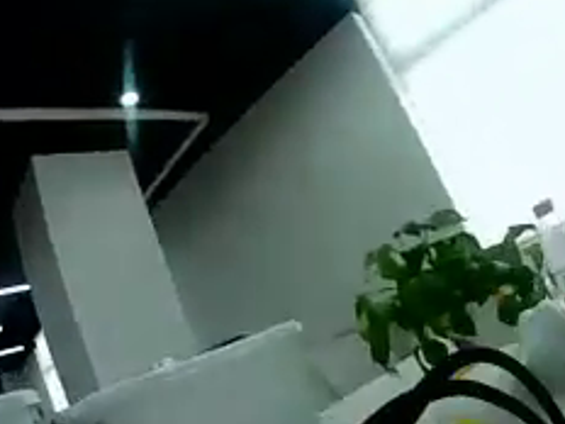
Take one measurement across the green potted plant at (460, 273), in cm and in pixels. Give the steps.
Physical size ≈ 35.4 cm
Edge pixels: (360, 323), (517, 246)
Apparent size = √((517 − 360)² + (323 − 246)²) = 175 px
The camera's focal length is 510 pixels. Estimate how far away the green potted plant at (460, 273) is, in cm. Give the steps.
Depth = focal length × physical size ÷ apparent size = 510 × 35.4 ÷ 175 = 103.2 cm
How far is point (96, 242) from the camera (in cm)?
293.4
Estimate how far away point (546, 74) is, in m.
2.33
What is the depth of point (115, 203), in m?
3.17
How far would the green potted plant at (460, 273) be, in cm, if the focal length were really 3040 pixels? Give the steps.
Depth = focal length × physical size ÷ apparent size = 3040 × 35.4 ÷ 175 = 614.9 cm
